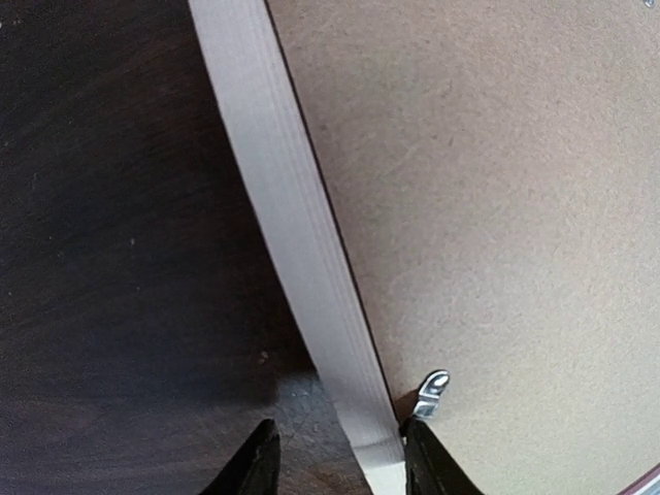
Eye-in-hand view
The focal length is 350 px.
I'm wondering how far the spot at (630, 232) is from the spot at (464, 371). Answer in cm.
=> About 7.6 centimetres, straight-line.
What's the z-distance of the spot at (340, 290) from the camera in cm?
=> I'd say 7.4 centimetres.
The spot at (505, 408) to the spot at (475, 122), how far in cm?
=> 9.6 centimetres or so.
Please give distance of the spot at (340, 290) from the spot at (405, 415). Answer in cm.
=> Roughly 5.3 centimetres.
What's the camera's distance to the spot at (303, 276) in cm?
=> About 7.1 centimetres.
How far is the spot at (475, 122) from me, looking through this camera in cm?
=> Somewhere near 7.6 centimetres.
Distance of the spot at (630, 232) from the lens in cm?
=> About 9.0 centimetres from the camera.
